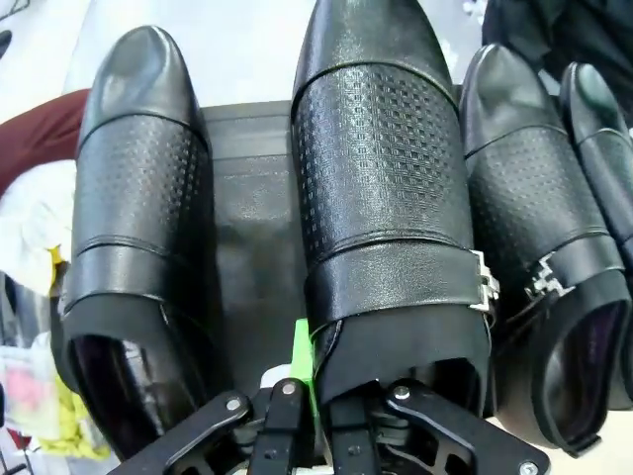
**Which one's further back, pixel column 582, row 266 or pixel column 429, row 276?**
pixel column 582, row 266

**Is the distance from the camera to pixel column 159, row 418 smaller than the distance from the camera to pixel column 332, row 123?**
No.

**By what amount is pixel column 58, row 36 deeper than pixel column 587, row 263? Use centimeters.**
119.5

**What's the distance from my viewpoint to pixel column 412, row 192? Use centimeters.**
11.2

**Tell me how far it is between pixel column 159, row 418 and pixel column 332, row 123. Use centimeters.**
14.9

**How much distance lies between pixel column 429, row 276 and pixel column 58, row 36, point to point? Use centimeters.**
220.6

